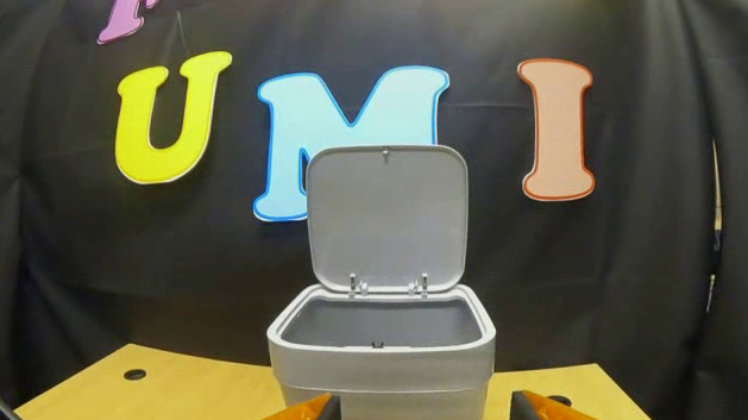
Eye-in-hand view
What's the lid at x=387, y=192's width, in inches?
About 7.3 inches, judging by the image.

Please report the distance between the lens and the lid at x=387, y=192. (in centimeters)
The depth is 42.8 centimeters.

